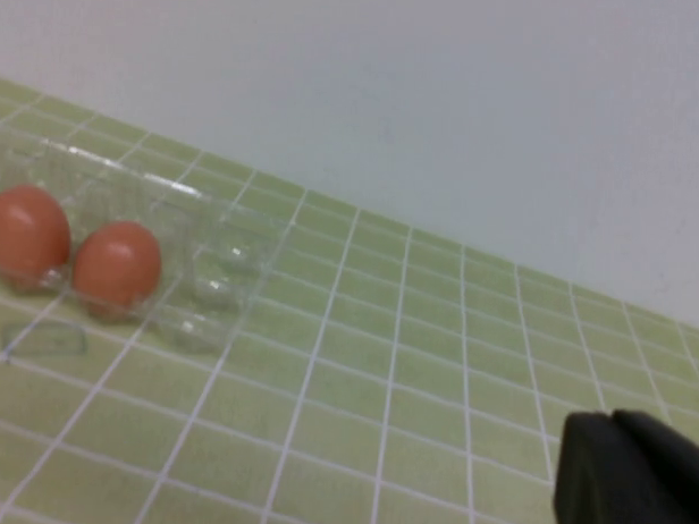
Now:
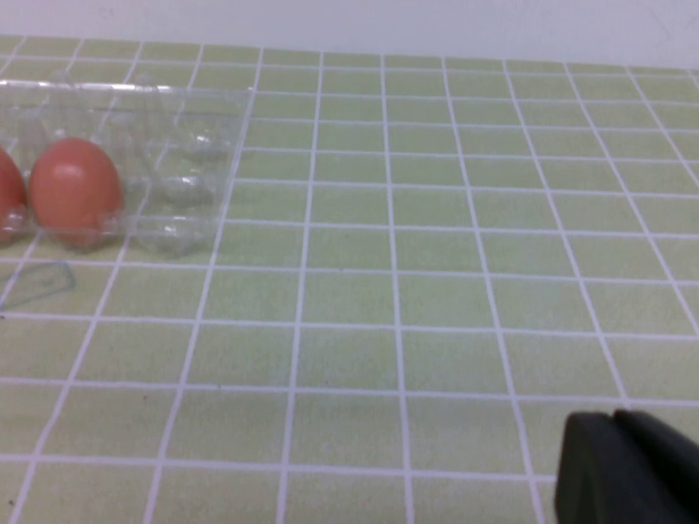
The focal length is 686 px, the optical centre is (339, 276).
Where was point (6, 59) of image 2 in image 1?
[75, 127]
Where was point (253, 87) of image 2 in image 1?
[292, 221]
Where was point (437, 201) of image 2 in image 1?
[435, 371]
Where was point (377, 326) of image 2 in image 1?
[359, 473]
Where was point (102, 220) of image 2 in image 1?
[134, 301]
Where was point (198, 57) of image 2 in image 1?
[248, 179]
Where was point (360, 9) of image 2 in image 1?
[402, 184]
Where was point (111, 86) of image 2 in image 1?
[170, 184]
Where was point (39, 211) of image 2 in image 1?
[79, 276]
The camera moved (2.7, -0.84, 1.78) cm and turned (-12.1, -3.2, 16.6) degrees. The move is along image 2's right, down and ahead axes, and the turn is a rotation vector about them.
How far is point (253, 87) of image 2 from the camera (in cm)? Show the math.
Match in image 1: (292, 221)
Lens distortion: small
Corrected for the turn = (292, 221) rotated by (12.1, 3.2, -16.6) degrees = (293, 84)
Parallax in x = 293 - 253 = 40 px
Pixels from centre = 293 - 339 = -46 px
Depth = (focal length × move right - pixels from centre × move ahead) / parallax = (686 × 2.7 - (-46) × 1.78) / 40 = (1852.2 - (-81.88)) / 40 = 1934.08 / 40 = 48.4 cm
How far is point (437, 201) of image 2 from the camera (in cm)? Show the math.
Match in image 1: (435, 371)
Lens distortion: small
Corrected for the turn = (435, 371) rotated by (12.1, 3.2, -16.6) degrees = (476, 190)
Parallax in x = 476 - 437 = 39 px
Pixels from centre = 476 - 339 = 137 px
Depth = (focal length × move right - pixels from centre × move ahead) / parallax = (686 × 2.7 - 137 × 1.78) / 39 = (1852.2 - 243.86) / 39 = 1608.34 / 39 = 41.2 cm
